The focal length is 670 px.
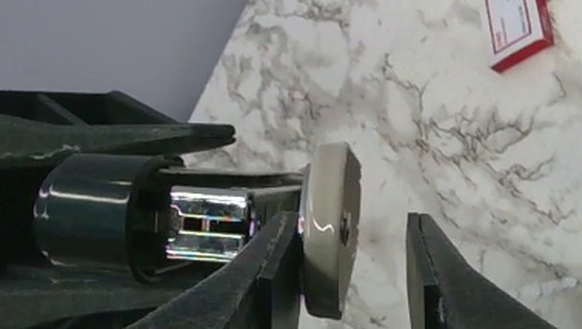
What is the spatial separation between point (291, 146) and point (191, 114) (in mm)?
243

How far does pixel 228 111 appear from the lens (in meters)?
0.65

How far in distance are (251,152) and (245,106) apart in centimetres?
5.2

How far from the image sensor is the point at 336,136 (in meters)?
0.50

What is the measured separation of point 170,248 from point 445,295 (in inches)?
2.80

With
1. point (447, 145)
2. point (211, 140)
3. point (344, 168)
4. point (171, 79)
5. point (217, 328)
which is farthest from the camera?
point (171, 79)

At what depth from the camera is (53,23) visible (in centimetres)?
65.9

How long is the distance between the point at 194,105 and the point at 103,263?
0.61 meters

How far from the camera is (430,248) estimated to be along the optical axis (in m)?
0.12

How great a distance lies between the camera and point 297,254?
12.6cm

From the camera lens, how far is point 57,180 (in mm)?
147

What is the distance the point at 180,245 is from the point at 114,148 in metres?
0.04

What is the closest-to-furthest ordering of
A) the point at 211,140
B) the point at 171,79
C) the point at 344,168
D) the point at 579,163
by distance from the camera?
the point at 344,168 → the point at 211,140 → the point at 579,163 → the point at 171,79

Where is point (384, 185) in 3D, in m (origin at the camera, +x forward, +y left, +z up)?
(0.440, -0.063, -0.014)

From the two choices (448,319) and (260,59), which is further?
(260,59)

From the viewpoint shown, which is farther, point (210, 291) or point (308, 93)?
point (308, 93)

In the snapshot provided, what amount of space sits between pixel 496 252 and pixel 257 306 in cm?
28.3

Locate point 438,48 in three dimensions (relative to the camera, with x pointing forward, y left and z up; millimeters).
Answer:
(432, -98, 77)

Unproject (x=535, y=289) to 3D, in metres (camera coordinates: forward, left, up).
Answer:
(0.327, -0.123, -0.064)

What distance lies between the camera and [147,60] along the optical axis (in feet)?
2.33

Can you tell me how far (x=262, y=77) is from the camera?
611mm

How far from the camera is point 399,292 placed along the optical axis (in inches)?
15.87

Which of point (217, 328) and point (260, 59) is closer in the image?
point (217, 328)
